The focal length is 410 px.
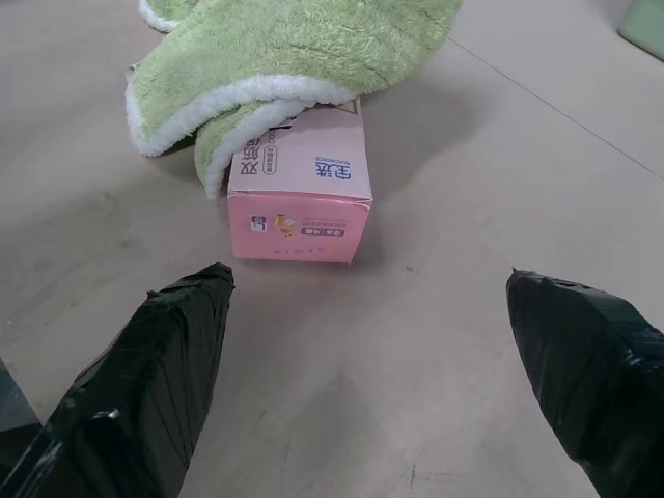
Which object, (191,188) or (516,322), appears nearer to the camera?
(516,322)

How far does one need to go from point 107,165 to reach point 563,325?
0.21 meters

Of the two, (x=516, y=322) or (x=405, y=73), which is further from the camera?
(x=405, y=73)

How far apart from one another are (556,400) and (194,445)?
0.07 metres

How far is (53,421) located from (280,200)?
0.367 ft

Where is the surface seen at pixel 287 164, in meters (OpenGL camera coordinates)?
(-0.016, 0.034, -0.163)

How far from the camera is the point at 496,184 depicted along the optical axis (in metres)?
0.25

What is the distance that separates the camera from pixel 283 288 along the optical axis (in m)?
0.18

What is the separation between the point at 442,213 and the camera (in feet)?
0.74

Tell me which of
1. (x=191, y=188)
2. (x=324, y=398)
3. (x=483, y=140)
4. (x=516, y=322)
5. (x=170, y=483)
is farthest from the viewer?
(x=483, y=140)

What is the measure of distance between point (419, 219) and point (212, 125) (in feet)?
0.38

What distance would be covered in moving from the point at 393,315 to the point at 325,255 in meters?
0.04

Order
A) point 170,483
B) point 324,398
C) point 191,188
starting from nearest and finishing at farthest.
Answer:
point 170,483 < point 324,398 < point 191,188

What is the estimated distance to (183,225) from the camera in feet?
0.64

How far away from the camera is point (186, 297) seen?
0.08 meters

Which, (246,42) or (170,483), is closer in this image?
(170,483)

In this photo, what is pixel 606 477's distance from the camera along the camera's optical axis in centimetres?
6.5

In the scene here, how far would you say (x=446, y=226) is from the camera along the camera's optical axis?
0.22m

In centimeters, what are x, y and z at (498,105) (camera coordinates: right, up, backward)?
(12.5, 10.7, -29.8)

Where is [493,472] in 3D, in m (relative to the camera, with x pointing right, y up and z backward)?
(0.063, -0.085, -0.154)

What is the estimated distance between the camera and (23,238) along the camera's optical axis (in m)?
0.18

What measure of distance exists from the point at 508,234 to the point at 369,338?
10.7cm

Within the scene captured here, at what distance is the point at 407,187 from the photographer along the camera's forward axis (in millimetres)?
231
